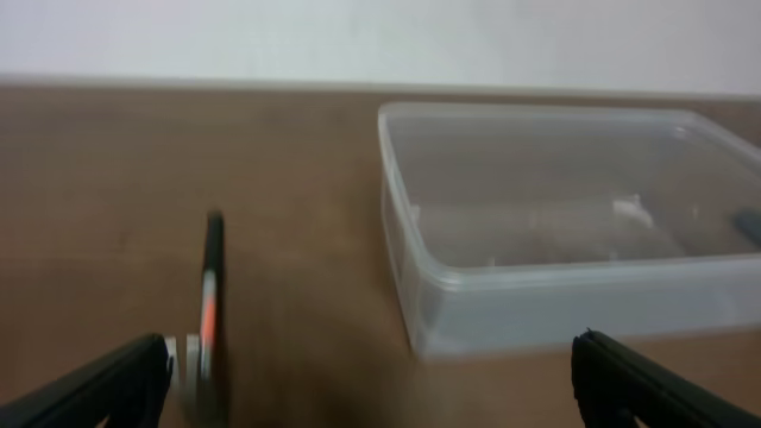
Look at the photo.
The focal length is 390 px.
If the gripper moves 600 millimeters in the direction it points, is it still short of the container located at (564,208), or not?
No
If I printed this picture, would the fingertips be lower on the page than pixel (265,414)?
No
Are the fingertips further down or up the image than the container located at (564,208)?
Down
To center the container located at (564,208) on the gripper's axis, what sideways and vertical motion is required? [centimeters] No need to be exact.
Right by 19 centimeters, then down by 10 centimeters
